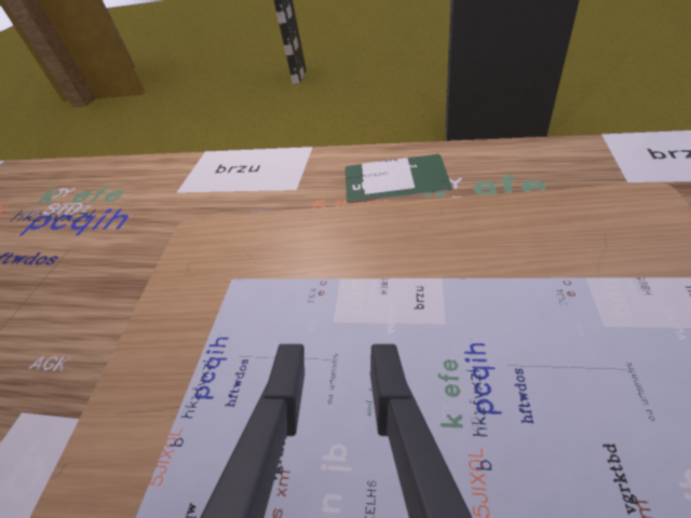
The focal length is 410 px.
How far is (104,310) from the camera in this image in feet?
0.933

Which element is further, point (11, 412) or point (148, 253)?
point (148, 253)

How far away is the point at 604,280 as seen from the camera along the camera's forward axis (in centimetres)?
24.4

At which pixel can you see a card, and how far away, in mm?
(396, 178), 344 mm

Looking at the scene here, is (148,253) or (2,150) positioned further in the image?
(2,150)

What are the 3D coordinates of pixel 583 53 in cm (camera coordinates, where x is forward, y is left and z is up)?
(201.1, -118.1, 102.1)

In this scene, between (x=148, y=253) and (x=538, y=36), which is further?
(x=538, y=36)

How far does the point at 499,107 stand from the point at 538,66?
169 mm

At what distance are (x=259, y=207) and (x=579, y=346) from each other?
252mm

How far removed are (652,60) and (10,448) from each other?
249.7 centimetres

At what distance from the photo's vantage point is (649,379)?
0.200m

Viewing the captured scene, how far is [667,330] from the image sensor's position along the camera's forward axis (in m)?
0.216

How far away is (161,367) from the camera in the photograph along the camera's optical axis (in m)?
0.244

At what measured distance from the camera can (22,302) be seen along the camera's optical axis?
0.989 feet

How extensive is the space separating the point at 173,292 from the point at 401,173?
0.674ft

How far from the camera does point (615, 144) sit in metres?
0.338

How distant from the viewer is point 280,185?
363 millimetres

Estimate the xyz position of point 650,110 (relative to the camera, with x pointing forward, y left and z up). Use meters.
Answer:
(1.578, -1.188, 0.578)
